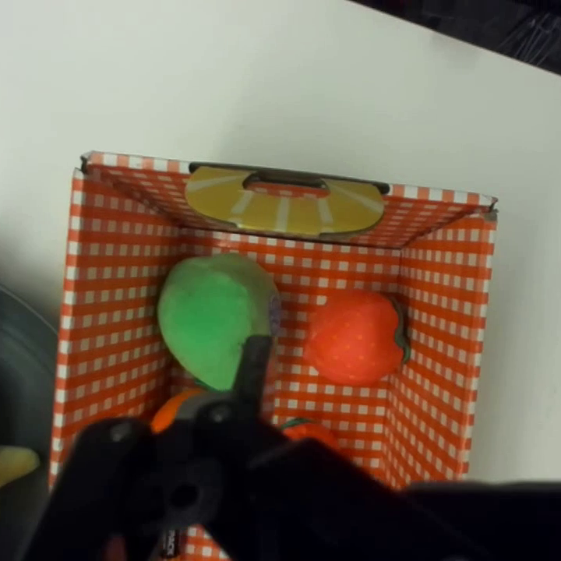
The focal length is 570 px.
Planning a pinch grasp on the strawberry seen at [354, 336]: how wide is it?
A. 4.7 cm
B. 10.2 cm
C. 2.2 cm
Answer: A.
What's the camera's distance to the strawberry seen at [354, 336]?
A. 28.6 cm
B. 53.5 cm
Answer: A.
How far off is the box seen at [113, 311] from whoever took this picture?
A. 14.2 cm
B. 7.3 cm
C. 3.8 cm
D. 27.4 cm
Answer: D.
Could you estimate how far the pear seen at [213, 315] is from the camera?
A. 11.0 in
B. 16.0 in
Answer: A.
